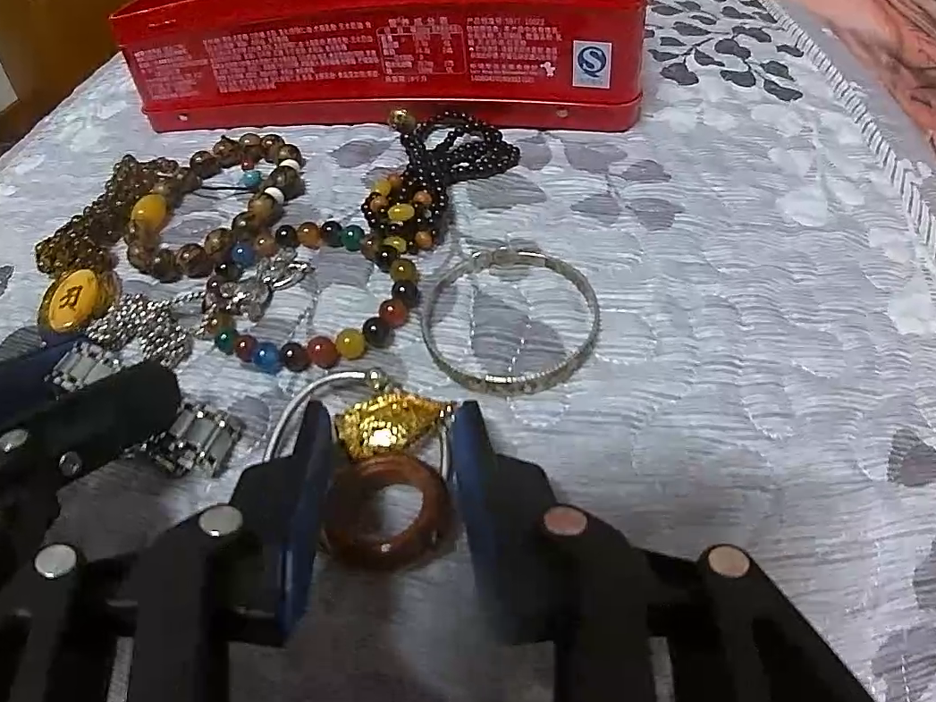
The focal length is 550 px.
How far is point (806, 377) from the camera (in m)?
0.119
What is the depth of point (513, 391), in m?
0.134
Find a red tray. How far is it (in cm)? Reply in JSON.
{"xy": [505, 8], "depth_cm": 18.1}
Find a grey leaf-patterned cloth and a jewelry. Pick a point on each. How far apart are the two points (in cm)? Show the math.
Grey leaf-patterned cloth: at (818, 379), depth ~ 11.8 cm
Jewelry: at (495, 258), depth ~ 16.7 cm
Gap in the image plane ~ 9.4 cm
Depth gap = 16.7 - 11.8 = 4.9 cm
Total distance = sqrt(gap in the image plane**2 + depth gap**2) = sqrt(9.4**2 + 4.9**2) = 10.6 cm
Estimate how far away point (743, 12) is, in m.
0.292
